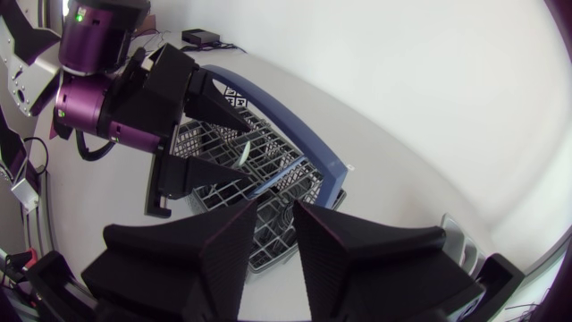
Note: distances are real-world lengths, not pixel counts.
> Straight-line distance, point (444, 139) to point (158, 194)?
0.71m
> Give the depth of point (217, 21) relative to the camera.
0.94m
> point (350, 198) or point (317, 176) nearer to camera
point (317, 176)
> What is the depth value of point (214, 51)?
0.86m
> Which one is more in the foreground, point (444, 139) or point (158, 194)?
point (158, 194)
